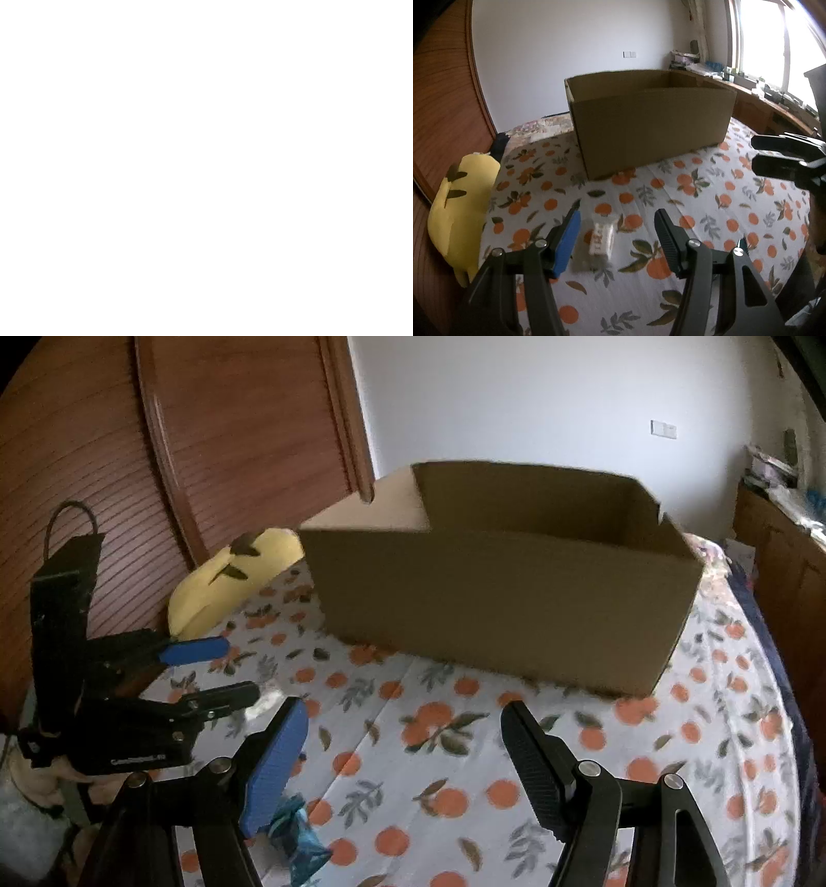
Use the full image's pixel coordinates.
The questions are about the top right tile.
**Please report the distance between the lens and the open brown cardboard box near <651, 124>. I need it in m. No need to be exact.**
0.20 metres

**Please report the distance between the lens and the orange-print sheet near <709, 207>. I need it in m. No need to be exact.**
0.19 metres

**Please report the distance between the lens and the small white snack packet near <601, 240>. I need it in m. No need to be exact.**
0.15 metres

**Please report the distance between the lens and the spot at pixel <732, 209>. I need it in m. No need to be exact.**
0.18 metres

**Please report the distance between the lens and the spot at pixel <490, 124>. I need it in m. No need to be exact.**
0.77 metres

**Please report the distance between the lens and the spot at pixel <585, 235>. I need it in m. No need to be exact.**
0.17 metres

